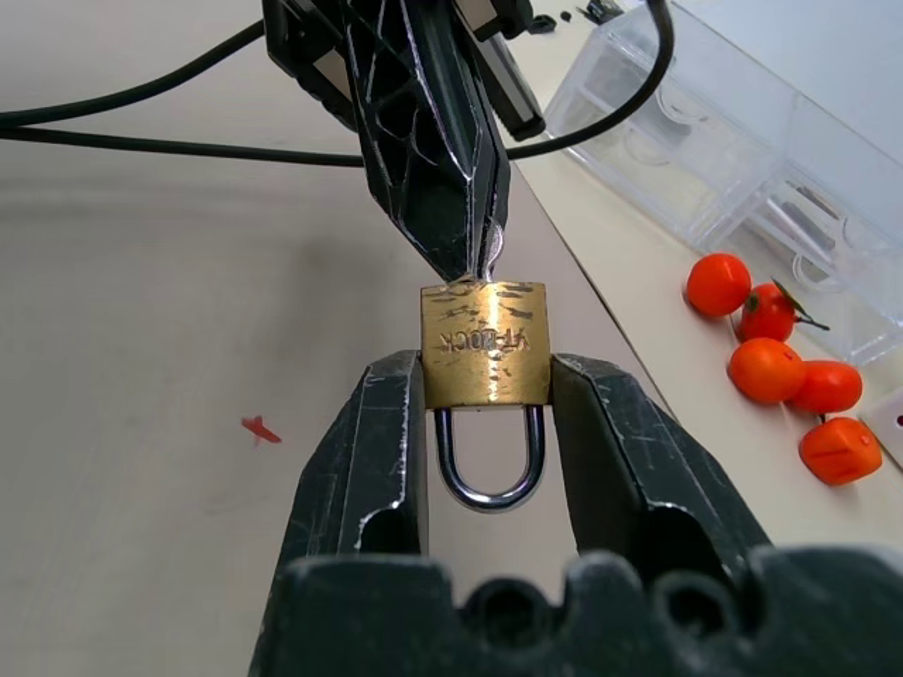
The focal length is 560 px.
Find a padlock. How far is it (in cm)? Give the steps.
Location: (484, 330)
Edge pixels: (486, 282), (486, 511)
Span in the image = 511 − 282 = 229 px
Physical span ≈ 4.4 cm
Depth = focal length × physical span ÷ span in the image = 560 × 4.4 ÷ 229 = 10.8 cm
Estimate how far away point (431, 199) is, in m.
0.11
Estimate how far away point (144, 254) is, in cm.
23.2
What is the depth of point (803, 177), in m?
0.37
